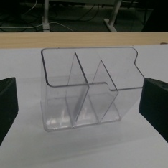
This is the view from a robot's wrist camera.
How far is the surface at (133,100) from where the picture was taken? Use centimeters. 21.6
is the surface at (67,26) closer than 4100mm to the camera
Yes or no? yes
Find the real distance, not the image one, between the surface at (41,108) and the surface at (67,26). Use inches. 61.8
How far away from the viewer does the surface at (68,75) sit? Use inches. 9.0
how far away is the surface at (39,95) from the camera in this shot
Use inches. 10.2
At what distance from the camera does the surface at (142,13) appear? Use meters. 2.260
